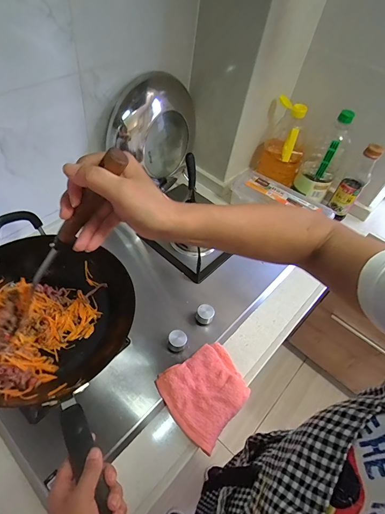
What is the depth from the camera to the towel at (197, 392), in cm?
59.0
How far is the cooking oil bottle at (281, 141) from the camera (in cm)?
91.1
